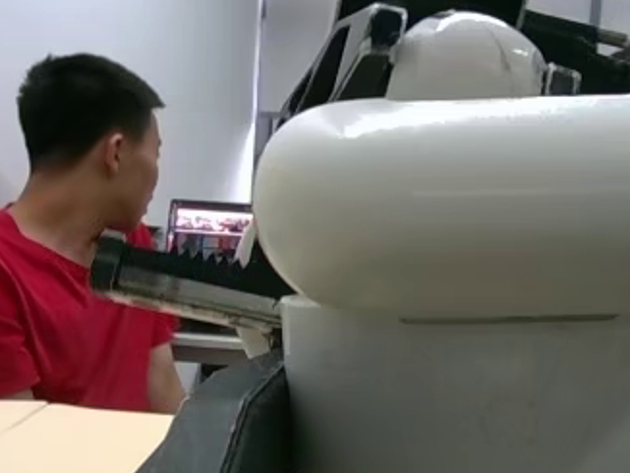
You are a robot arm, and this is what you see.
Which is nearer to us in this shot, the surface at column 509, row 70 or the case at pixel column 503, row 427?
the case at pixel column 503, row 427
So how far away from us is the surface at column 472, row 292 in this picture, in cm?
approximately 7.6 centimetres
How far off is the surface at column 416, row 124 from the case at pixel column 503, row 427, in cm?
approximately 3.4 centimetres
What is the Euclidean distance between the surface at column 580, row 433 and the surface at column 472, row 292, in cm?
approximately 2.1 centimetres
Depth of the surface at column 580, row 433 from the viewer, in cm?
approximately 8.0 centimetres
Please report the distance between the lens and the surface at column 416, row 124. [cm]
approximately 7.7 centimetres
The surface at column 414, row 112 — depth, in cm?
approximately 7.8 centimetres
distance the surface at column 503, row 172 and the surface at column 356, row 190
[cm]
approximately 1.4 centimetres
